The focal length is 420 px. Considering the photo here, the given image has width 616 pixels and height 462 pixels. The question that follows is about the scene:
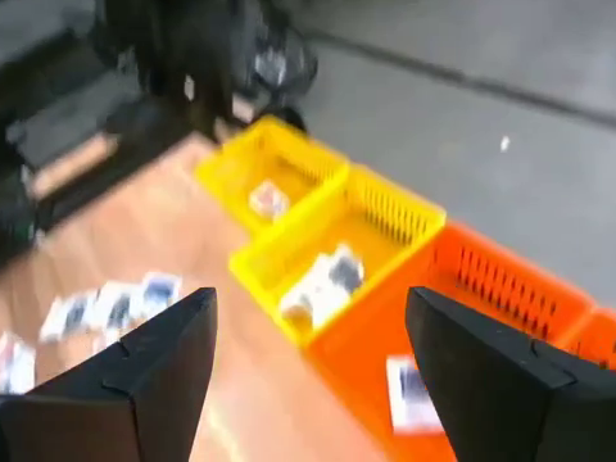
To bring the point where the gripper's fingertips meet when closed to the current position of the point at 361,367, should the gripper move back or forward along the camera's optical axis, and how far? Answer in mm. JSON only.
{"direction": "forward", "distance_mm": 218}

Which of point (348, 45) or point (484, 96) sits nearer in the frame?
point (484, 96)

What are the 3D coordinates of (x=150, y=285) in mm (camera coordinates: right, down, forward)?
(-174, 60, 448)

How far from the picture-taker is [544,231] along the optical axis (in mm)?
1415

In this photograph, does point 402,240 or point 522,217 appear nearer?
point 402,240

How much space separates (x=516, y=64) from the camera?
205.3 centimetres

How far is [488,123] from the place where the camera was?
1.830 meters

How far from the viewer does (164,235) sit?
0.499m

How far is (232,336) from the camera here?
379 millimetres

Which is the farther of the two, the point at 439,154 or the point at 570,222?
the point at 439,154

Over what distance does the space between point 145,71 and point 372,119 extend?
5.903ft

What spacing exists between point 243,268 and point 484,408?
0.300 meters

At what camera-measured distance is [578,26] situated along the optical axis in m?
2.140

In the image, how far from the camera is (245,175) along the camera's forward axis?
510 millimetres

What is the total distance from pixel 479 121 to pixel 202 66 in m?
1.741

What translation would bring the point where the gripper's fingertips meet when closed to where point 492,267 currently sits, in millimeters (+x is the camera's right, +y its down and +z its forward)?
(130, 8, 202)

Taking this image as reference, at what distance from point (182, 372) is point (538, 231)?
61.29 inches

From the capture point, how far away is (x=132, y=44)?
33.8 cm

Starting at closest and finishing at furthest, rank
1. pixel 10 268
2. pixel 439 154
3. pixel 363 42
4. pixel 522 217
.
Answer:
pixel 10 268 < pixel 522 217 < pixel 439 154 < pixel 363 42

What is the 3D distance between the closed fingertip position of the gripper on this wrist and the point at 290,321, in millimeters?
265

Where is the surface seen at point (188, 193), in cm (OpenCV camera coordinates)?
(-16.0, -5.0, 54.4)

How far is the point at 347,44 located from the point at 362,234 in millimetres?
2540

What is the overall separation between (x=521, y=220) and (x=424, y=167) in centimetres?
44.0

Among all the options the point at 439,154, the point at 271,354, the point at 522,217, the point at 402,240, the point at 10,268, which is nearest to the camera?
the point at 271,354

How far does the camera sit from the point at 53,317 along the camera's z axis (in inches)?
17.79

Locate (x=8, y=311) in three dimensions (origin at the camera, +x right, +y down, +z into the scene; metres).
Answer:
(-0.366, 0.098, 0.479)

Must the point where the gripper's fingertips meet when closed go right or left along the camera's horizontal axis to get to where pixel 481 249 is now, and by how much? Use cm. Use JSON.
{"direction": "right", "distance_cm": 12.3}
